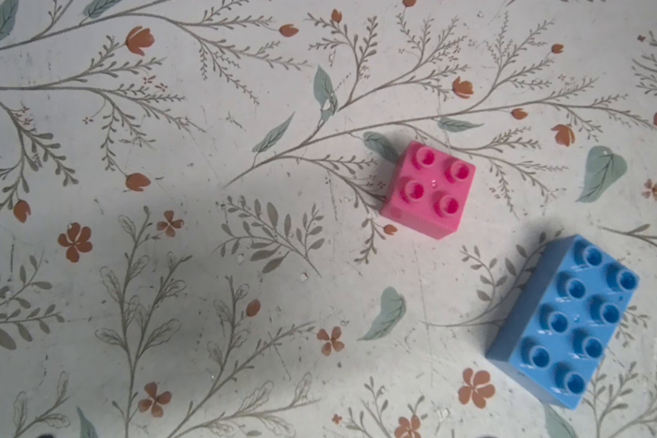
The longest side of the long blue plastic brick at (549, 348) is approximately 2.5 inches.
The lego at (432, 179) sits 7.3 inches from the camera.
